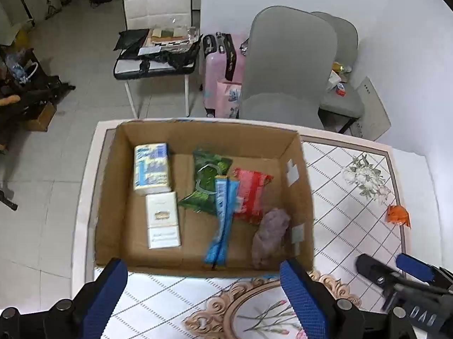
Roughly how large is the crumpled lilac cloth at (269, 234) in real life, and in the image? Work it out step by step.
Real size ≈ 11.4 cm
Edge pixels: (259, 267), (279, 208)
Apparent size = sqrt((279 - 259)^2 + (267 - 208)^2) = 62 px
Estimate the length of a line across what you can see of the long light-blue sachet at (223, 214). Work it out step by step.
Real size ≈ 16.0 cm
Edge pixels: (217, 264), (228, 177)
Apparent size = sqrt((228 - 217)^2 + (264 - 177)^2) = 88 px
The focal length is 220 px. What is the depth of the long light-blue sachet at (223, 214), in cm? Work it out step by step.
Depth = focal length * real size / apparent size = 220 * 16.0 / 88 = 40.0 cm
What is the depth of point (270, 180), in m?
0.437
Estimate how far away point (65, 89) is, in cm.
138.5
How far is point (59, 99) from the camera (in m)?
1.412
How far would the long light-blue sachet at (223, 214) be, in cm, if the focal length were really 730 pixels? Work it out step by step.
Depth = focal length * real size / apparent size = 730 * 16.0 / 88 = 132.7 cm
